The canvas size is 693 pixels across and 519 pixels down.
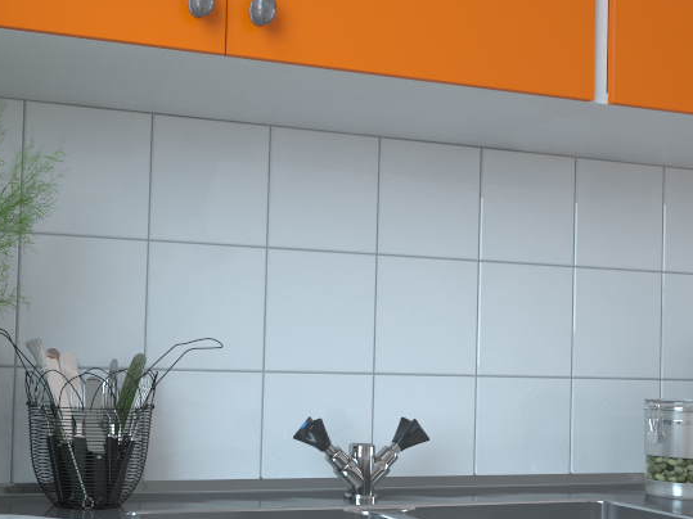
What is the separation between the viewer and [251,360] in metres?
1.69

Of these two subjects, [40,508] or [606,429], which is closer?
[40,508]

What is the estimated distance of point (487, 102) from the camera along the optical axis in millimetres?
1560

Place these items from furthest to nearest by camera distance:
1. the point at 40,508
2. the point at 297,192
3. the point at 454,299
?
the point at 454,299
the point at 297,192
the point at 40,508

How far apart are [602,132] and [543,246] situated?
245 mm

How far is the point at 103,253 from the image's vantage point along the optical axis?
1.59m

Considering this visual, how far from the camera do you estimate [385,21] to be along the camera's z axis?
1409mm

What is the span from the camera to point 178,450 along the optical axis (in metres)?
1.63

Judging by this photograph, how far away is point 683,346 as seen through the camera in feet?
6.78

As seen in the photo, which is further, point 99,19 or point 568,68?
point 568,68

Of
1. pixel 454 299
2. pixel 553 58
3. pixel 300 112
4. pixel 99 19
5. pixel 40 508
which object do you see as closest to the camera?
pixel 99 19

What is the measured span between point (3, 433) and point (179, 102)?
0.52 metres

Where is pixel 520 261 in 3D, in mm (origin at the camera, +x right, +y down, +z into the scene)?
(282, 4, 1919)

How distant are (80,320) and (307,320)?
0.35 metres

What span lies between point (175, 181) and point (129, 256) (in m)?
0.13

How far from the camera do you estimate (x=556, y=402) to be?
6.35ft

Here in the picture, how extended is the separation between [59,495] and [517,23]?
32.9 inches

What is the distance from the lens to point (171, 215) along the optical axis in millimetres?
1645

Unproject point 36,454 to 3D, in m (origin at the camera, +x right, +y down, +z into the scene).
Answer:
(-0.43, 0.27, 1.53)

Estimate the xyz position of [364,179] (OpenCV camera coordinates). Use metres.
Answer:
(0.03, -0.12, 1.79)

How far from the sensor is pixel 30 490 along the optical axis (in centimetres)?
152

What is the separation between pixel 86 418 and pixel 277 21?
583 mm

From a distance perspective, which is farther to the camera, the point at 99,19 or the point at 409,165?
the point at 409,165
